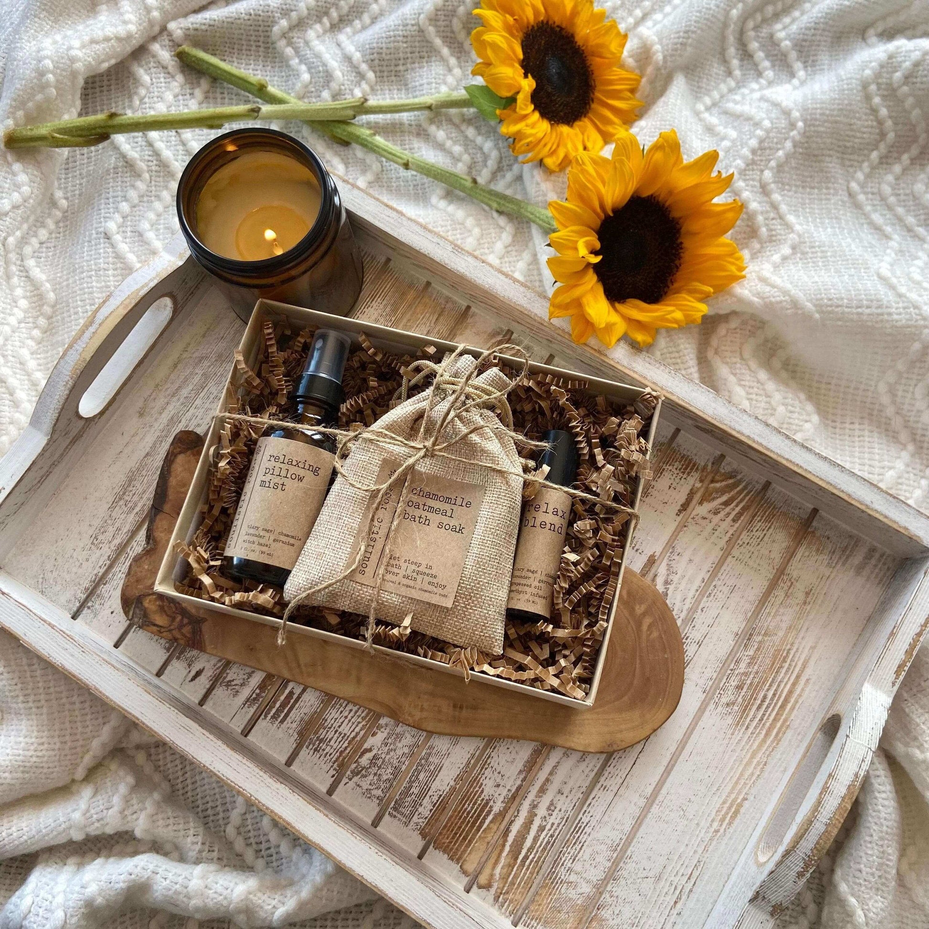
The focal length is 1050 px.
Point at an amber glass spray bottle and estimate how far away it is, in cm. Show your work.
Position in the image: (290, 474)
Opposite edges: (251, 580), (340, 332)
Span in the image = √((340 - 251)² + (580 - 332)²) = 263 px
Physical span ≈ 11.9 cm
Depth = focal length · physical span / span in the image = 1050 · 11.9 / 263 = 47.5 cm
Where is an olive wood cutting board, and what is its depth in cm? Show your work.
Position in the image: (404, 681)
Opposite edges: (125, 584), (673, 709)
Span in the image = √((673 - 125)² + (709 - 584)²) = 562 px
Physical span ≈ 27.4 cm
Depth = focal length · physical span / span in the image = 1050 · 27.4 / 562 = 51.2 cm
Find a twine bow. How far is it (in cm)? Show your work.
Position in the image: (424, 450)
Opposite edges: (279, 629), (527, 361)
Span in the image = √((527 - 279)² + (629 - 361)²) = 365 px
Physical span ≈ 16.5 cm
Depth = focal length · physical span / span in the image = 1050 · 16.5 / 365 = 47.5 cm
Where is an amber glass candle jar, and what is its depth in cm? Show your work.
Position in the image: (269, 222)
Opposite edges: (202, 148), (348, 309)
Span in the image = √((348 - 202)² + (309 - 148)²) = 217 px
Physical span ≈ 10.8 cm
Depth = focal length · physical span / span in the image = 1050 · 10.8 / 217 = 52.3 cm
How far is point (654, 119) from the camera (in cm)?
58.7
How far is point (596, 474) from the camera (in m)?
0.49
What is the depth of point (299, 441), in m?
0.48
